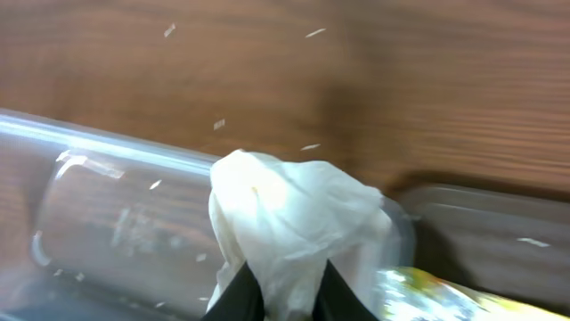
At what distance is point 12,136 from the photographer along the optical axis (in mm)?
296

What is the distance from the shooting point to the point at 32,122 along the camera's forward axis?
301mm

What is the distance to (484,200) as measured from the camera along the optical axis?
22.1 cm

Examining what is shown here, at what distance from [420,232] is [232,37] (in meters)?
0.25

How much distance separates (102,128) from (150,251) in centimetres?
13.3

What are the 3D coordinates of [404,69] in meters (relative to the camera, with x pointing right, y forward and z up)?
(0.104, 0.255, 0.081)

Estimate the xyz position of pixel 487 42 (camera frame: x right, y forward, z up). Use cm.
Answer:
(17.4, 24.9, 10.3)

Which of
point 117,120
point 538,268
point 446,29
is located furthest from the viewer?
point 117,120

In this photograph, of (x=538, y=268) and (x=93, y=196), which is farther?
(x=93, y=196)

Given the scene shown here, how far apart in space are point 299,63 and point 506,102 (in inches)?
7.01

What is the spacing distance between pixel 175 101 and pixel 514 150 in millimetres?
300

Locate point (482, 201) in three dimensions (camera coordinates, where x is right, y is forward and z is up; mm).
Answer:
(150, 221, -31)

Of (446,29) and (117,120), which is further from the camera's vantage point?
(117,120)

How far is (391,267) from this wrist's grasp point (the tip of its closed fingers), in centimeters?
15.3

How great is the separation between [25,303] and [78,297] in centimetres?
5.2

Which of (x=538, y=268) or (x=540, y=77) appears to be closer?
(x=538, y=268)

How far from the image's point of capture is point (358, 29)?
0.27m

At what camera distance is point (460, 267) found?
8.39 inches

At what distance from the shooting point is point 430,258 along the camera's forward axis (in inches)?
8.57

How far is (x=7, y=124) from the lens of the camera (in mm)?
303

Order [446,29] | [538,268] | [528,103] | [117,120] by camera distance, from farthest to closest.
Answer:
[117,120], [446,29], [528,103], [538,268]

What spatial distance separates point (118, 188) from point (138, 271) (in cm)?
7.8

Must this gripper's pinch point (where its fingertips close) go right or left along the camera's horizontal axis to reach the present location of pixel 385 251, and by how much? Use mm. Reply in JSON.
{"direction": "right", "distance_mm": 76}

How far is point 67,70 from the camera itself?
31.0 cm

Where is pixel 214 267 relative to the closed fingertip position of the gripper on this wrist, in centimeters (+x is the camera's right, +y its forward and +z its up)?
(-6.0, 14.6, -5.5)

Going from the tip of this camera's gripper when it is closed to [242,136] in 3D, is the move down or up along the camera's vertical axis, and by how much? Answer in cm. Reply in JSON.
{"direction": "up", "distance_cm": 5.6}

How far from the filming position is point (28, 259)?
26.6cm
